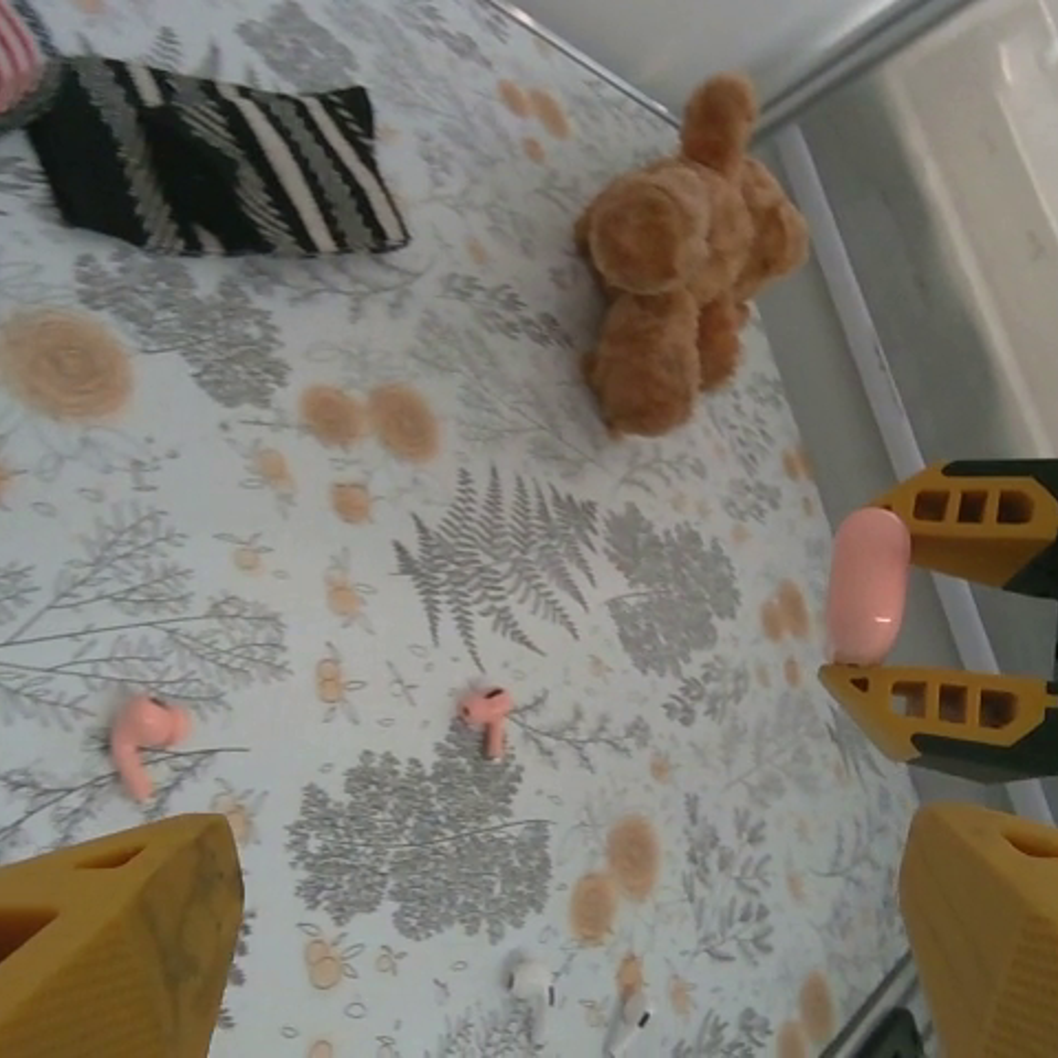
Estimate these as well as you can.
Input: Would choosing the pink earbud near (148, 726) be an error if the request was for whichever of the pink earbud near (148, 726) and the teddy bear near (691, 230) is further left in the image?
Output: No
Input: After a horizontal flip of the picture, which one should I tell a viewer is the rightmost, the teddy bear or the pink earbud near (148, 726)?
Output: The pink earbud
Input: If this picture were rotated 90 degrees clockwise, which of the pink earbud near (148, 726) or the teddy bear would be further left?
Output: The pink earbud
